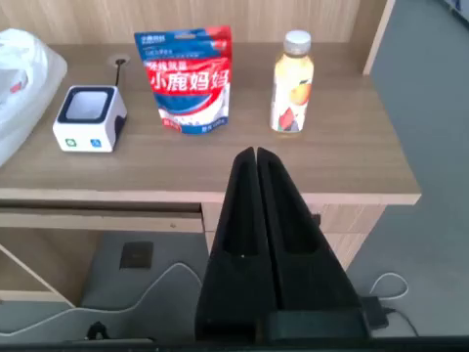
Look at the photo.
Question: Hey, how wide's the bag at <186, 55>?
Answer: Around 137 millimetres

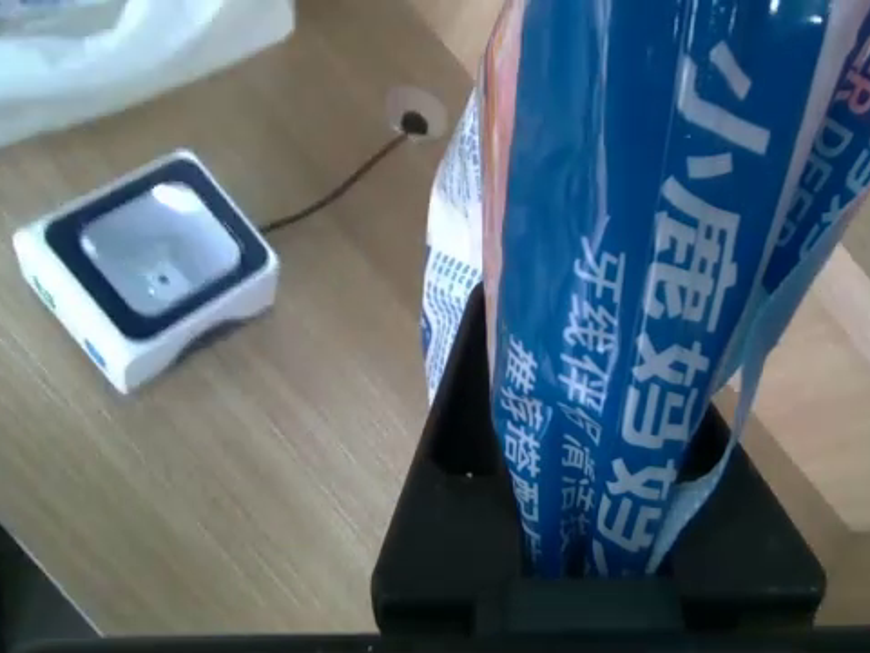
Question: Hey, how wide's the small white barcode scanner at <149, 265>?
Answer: Around 118 millimetres

